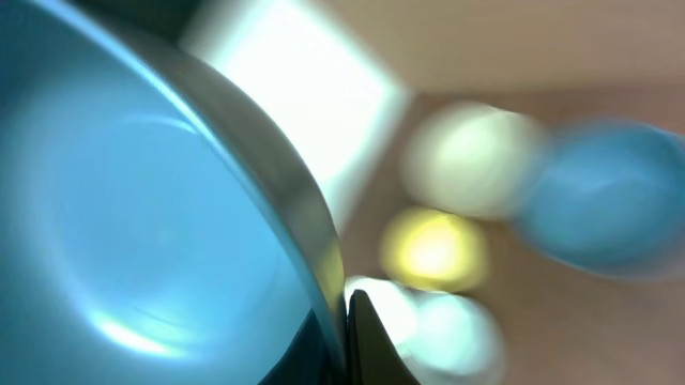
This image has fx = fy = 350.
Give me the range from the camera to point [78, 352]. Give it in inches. about 5 in
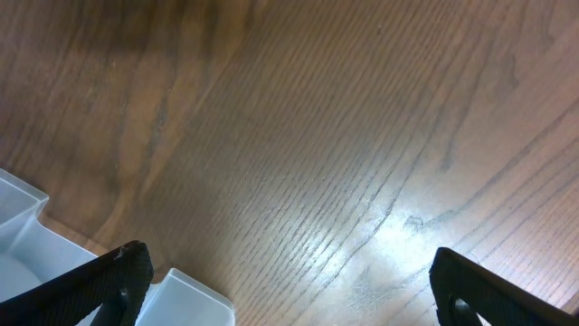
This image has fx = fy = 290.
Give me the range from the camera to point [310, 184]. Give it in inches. about 9 in
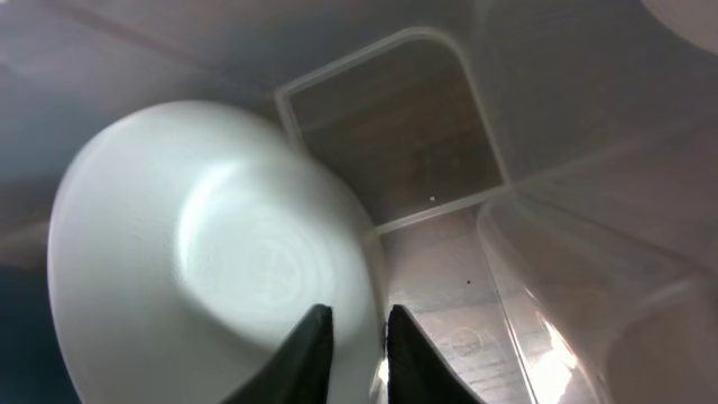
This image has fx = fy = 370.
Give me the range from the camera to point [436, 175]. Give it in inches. about 6 in
